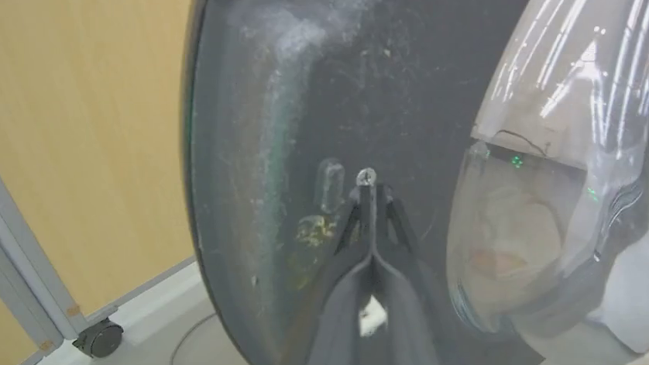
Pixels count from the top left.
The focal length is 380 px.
distance from camera to the point at <211, 356>? (Unit: cm) Answer: 69.7cm
How far is the point at <168, 335> from me, looking through this camera? (Unit: cm) Answer: 76.2cm
Is the point at <177, 321> out past 50cm from the camera? Answer: Yes
Say the depth of the point at <194, 322>. (Unit: cm) Answer: 77.4cm
At what distance from the camera does the point at <134, 363> appear? (Unit: cm) Answer: 72.4cm
